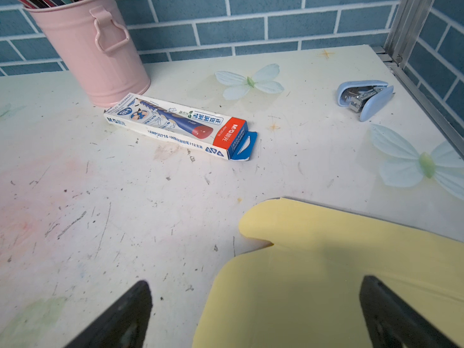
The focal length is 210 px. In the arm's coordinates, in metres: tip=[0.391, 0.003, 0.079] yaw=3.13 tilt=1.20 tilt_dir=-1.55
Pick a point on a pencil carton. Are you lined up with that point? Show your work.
Pencil carton: at (180, 125)
Spot straight below the gripper: (258, 318)
Gap right in the picture: about -0.086 m
Gap up in the picture: about 0.178 m
Picture right, in the arm's axes = (cos(yaw), sin(yaw)) = (cos(3.13), sin(3.13)) = (-1.000, 0.012)
Picture up, in the arm's axes = (-sin(yaw), cos(yaw)) = (-0.012, -1.000)
Move = gap right * picture right + gap up * picture up = -0.086 * (-1.000, 0.012) + 0.178 * (-0.012, -1.000) = (0.084, -0.179) m
Target = tip + move = (0.391, 0.003) + (0.084, -0.179) = (0.475, -0.176) m
Distance to move = sqrt(0.084^2 + (-0.179)^2) = 0.198 m
Lined up (within 0.02 m)? 0.198 >= 0.02, so no
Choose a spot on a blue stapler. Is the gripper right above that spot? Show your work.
Blue stapler: at (365, 98)
Spot straight below the gripper: (258, 318)
Gap right in the picture: about 0.134 m
Gap up in the picture: about 0.200 m
Picture right, in the arm's axes = (cos(yaw), sin(yaw)) = (cos(3.13), sin(3.13)) = (-1.000, 0.012)
Picture up, in the arm's axes = (-sin(yaw), cos(yaw)) = (-0.012, -1.000)
Move = gap right * picture right + gap up * picture up = 0.134 * (-1.000, 0.012) + 0.200 * (-0.012, -1.000) = (-0.136, -0.198) m
Target = tip + move = (0.391, 0.003) + (-0.136, -0.198) = (0.255, -0.195) m
Distance to move = sqrt((-0.136)^2 + (-0.198)^2) = 0.240 m
Lined up (within 0.02 m)? 0.240 >= 0.02, so no
